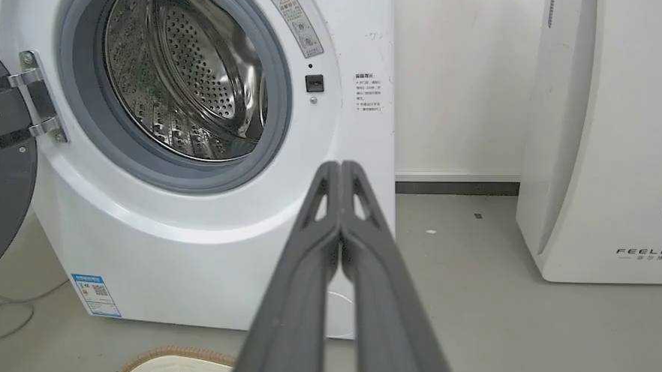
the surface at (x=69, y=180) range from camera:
581 mm
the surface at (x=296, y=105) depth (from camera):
471 mm
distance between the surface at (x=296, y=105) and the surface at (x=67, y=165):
397 mm
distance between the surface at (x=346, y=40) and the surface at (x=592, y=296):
703 mm
